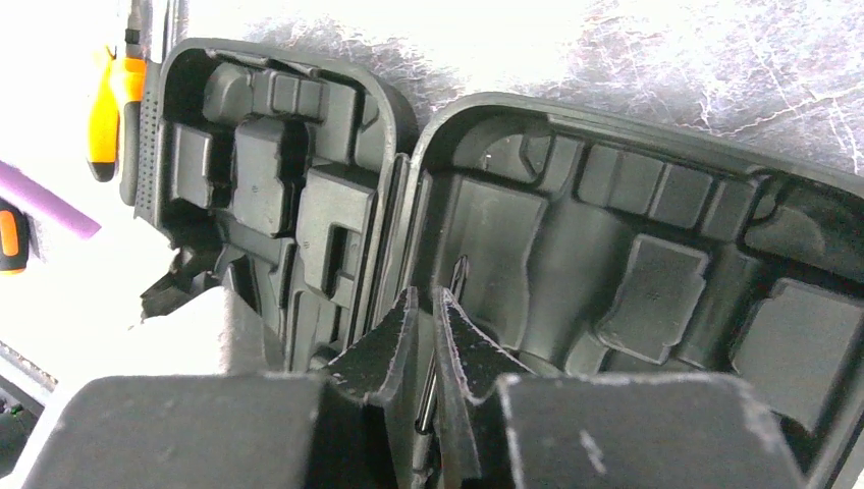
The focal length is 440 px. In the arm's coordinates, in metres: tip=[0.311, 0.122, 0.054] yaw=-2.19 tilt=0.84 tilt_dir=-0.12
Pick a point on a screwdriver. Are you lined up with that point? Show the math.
Screwdriver: at (461, 273)
Going straight down, the gripper lands at: (477, 270)
Offset right in the image ≈ 0.006 m (as if seen from straight overhead; perspective puts the point's pixel left of the landing spot)
Offset up in the image ≈ 0.005 m
Image right, in the arm's axes = (cos(yaw), sin(yaw)) = (cos(-2.19), sin(-2.19)) = (-0.580, -0.814)
Image up, in the arm's axes = (-sin(yaw), cos(yaw)) = (0.814, -0.580)
Move = offset right * image right + offset up * image up = 0.006 * (-0.580, -0.814) + 0.005 * (0.814, -0.580) = (0.001, -0.008) m
Target = tip + move = (0.311, 0.122) + (0.001, -0.008) = (0.312, 0.114) m
Distance to move = sqrt(0.001^2 + (-0.008)^2) = 0.008 m
Lined up (within 0.02 m)? 0.008 < 0.02, so yes
